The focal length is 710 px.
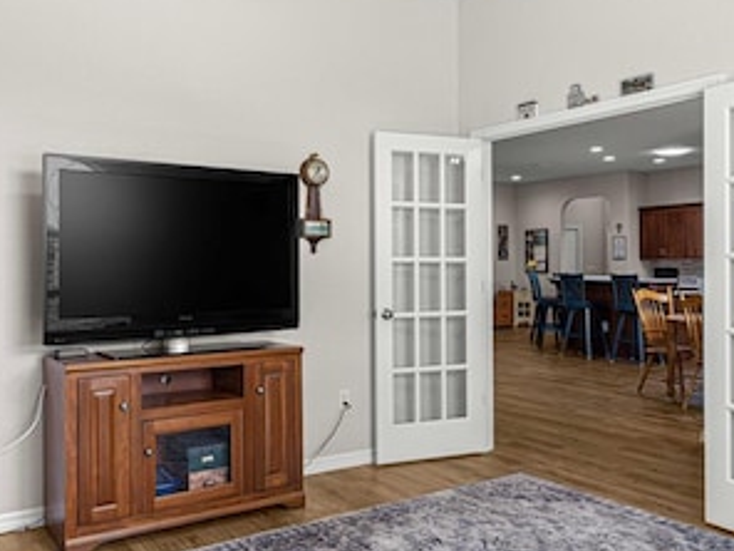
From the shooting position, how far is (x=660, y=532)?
321cm

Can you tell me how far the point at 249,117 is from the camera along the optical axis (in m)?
3.90

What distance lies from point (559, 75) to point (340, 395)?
2.25 meters

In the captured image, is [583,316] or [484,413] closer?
[484,413]

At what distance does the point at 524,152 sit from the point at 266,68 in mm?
5350

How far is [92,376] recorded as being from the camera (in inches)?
117

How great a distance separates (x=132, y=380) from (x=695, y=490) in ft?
9.54

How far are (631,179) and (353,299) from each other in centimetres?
840

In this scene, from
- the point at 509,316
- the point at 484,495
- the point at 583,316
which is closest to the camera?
the point at 484,495

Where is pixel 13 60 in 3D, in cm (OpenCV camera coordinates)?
(-162, -99, 317)

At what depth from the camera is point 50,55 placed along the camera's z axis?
3.27 m

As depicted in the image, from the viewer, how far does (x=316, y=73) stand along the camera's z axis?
415cm

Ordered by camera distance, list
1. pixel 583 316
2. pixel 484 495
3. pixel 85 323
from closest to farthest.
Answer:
pixel 85 323 < pixel 484 495 < pixel 583 316

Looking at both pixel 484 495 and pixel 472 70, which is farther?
pixel 472 70

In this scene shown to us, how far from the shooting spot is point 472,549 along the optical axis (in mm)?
3005

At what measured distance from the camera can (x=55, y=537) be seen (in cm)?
306

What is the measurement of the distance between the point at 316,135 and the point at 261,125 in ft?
1.17

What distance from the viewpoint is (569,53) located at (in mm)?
4045

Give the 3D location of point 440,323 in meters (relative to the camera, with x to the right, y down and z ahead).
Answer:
(0.46, 0.31, 4.59)

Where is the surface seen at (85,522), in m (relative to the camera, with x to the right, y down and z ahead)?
(-1.18, 1.03, 2.96)

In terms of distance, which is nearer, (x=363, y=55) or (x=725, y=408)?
(x=725, y=408)

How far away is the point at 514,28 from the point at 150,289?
2.72m

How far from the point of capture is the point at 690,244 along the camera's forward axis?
1073 cm
